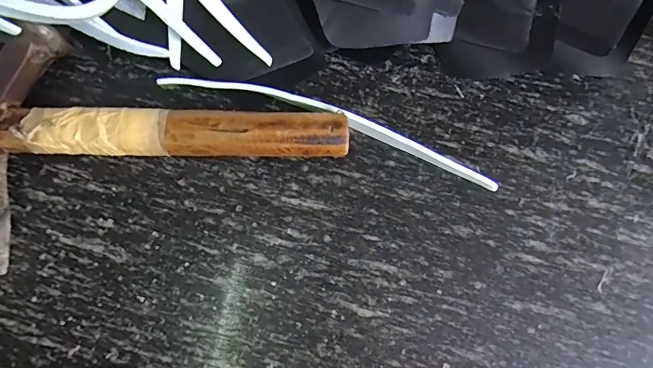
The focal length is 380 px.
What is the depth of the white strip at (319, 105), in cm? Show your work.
Edge pixels: (161, 77), (497, 184)
Real span ≈ 21.1 cm
Apparent span = √((497 − 161)² + (184 − 77)²) = 353 px
Depth = focal length × real span / apparent span = 380 × 21.1 / 353 = 22.7 cm
